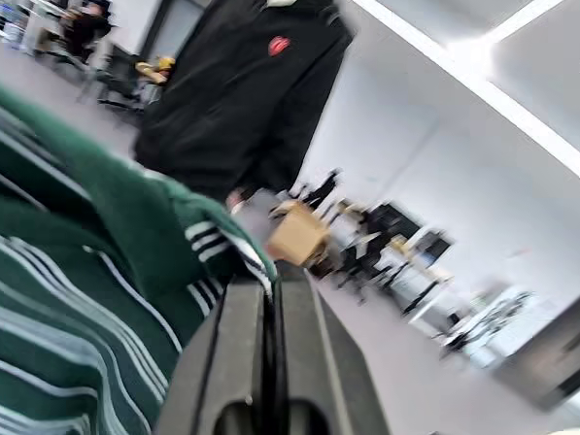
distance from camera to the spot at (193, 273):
3.8 in.
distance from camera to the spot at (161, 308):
4.1 in.
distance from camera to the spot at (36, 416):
4.8 in.
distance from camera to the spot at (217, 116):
30.7 in.
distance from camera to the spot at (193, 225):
3.3 in.
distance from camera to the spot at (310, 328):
2.6 in.
